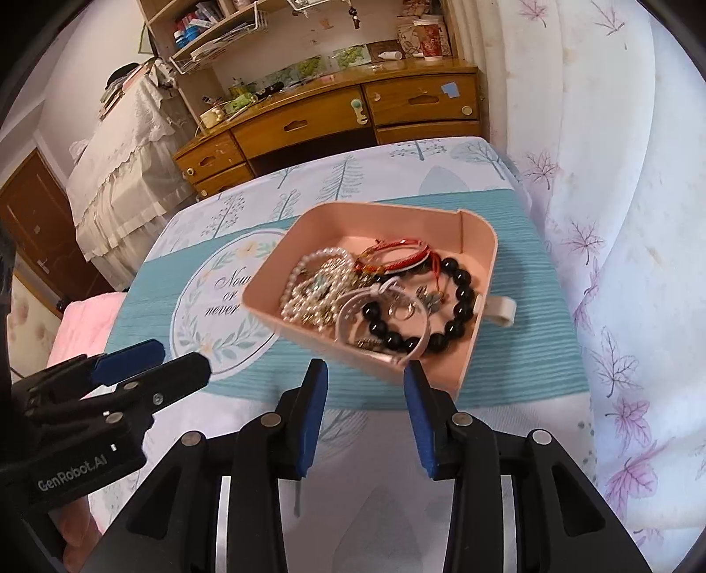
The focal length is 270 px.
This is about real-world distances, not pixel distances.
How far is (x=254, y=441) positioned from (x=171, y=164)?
1390 mm

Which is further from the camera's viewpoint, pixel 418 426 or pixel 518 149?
pixel 518 149

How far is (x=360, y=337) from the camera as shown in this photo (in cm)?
20.5

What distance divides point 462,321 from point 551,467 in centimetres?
13.7

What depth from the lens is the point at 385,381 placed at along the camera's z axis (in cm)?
18.6

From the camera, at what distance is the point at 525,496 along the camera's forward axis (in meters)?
0.052

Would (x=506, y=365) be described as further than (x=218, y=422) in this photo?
No

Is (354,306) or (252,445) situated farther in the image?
(354,306)

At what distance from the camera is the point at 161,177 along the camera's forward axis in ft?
2.896

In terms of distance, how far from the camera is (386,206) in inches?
8.73

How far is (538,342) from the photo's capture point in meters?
0.169

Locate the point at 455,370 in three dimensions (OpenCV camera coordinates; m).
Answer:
(0.062, 0.046, 0.175)

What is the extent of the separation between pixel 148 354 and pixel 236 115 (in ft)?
3.431

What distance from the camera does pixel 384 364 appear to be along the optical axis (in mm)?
145

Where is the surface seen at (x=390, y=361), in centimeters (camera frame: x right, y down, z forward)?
(1.4, 3.2, 14.6)

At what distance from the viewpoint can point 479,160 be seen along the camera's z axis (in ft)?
1.019

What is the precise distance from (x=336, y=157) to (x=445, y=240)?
11.48 inches

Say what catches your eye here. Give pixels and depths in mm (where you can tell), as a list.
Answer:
- black bead bracelet [459,304]
- red cord bracelet [393,260]
- pearl strand [305,282]
- wooden desk [353,115]: 703 mm
- silver ring [404,312]
- pink tray [479,247]: 203 mm
